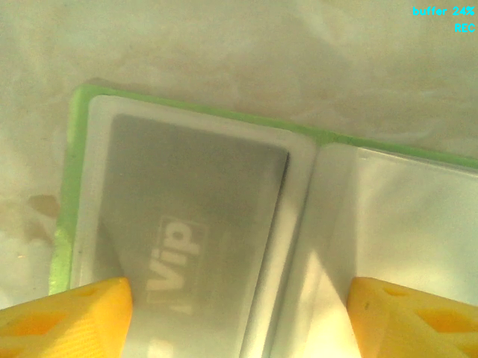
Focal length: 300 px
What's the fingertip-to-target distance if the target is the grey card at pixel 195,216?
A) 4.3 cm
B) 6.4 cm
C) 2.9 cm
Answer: C)
